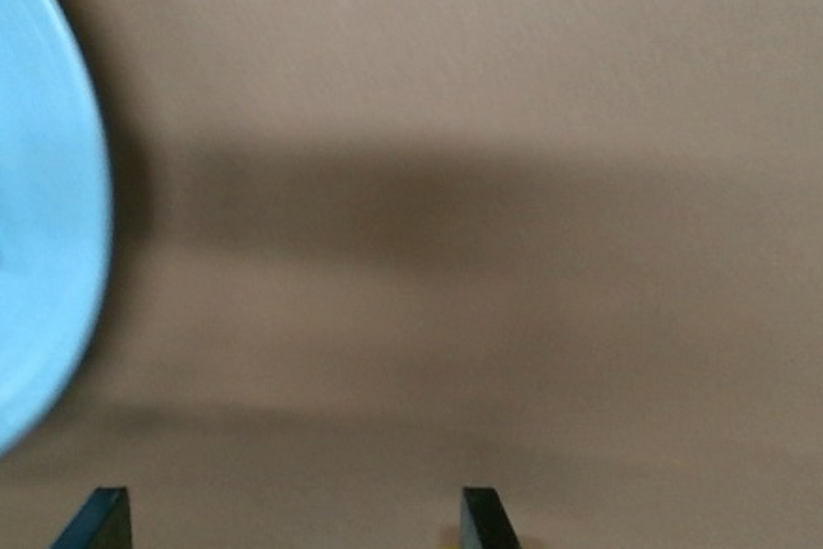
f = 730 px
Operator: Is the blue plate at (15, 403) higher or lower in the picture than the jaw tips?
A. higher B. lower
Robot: A.
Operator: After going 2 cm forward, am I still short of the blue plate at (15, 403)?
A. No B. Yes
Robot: B.
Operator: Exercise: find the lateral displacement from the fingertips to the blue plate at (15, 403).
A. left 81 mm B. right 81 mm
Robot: A.
